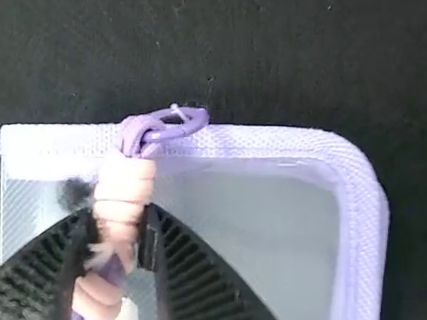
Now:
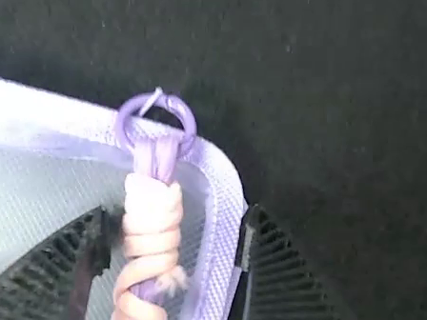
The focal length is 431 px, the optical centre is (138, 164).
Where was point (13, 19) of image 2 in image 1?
[84, 64]
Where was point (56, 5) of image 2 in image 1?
[115, 41]
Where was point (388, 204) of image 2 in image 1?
out of view
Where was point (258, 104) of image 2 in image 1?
[317, 65]
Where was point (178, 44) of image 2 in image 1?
[227, 37]
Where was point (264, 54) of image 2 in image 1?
[309, 19]
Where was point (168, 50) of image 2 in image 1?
[219, 46]
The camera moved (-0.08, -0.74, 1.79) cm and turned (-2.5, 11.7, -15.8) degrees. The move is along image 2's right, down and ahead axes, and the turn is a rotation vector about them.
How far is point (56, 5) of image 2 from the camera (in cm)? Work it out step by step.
Same point in image 1: (115, 41)
Lens distortion: small
With the camera's turn undone = (115, 41) rotated by (2.5, -11.7, 15.8) degrees = (64, 3)
Disparity in x = 64 - 56 = 8 px, too small to triangulate
Depth: about 14.9 cm
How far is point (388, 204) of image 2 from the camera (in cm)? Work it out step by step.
Same point in image 1: out of view, so can't triangulate
Depth: about 13.8 cm
